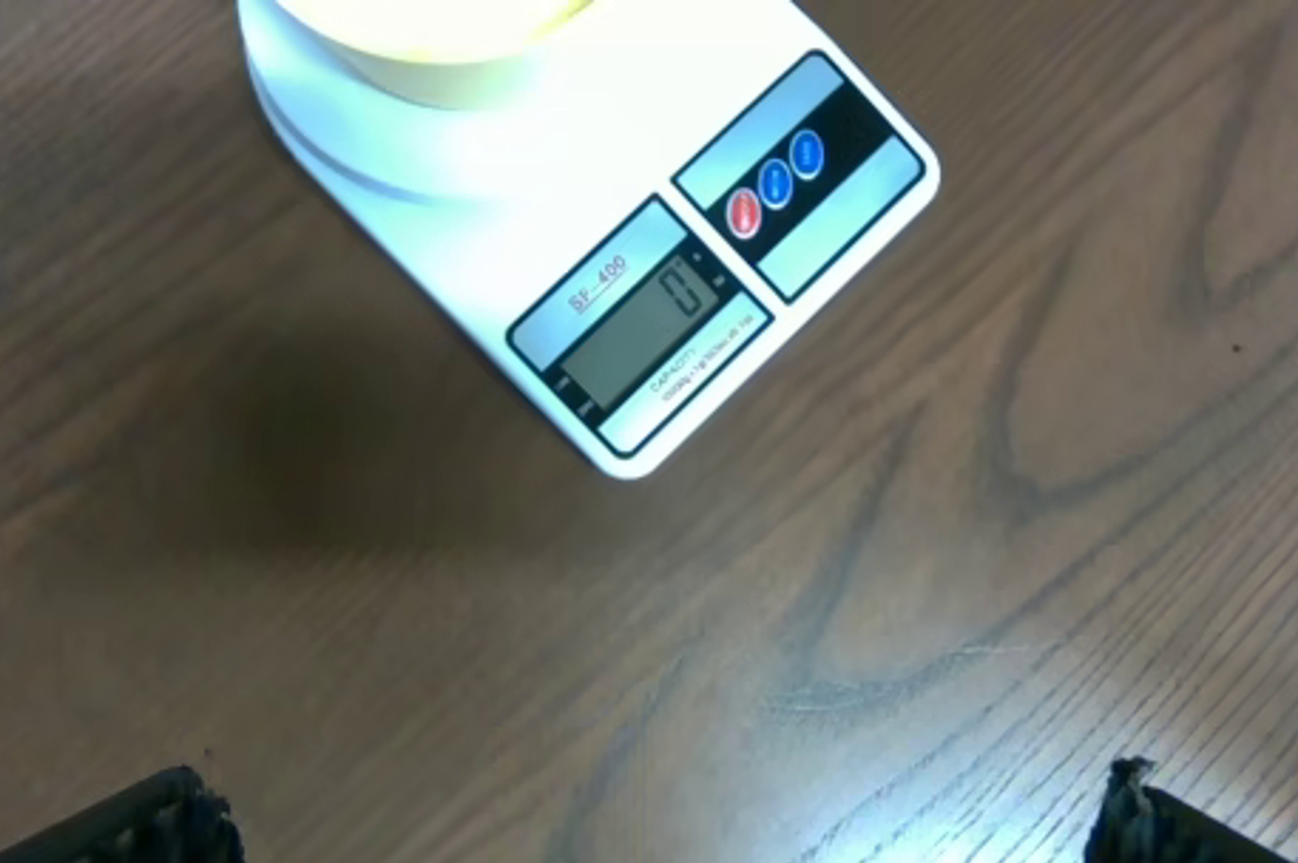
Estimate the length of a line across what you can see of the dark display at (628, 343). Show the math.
Real size ≈ 5.0 cm
Edges: (584, 387), (698, 276)
Size in pixels = √((698 - 584)² + (387 - 276)²) = 159 px
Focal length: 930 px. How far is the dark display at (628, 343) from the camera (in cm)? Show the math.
Distance = focal length · real size / size in pixels = 930 · 5.0 / 159 = 29.2 cm
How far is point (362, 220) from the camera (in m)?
0.289
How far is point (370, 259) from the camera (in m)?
0.309
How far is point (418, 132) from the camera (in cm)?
27.8
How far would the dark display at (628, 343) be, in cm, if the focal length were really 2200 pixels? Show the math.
Distance = focal length · real size / size in pixels = 2200 · 5.0 / 159 = 69.2 cm
